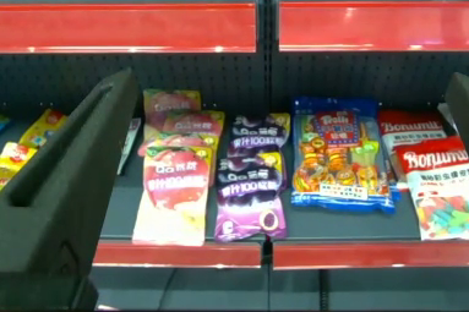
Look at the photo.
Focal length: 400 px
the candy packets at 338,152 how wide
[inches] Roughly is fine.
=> Close to 6 in.
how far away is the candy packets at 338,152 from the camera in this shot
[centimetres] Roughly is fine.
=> 68 cm or so.
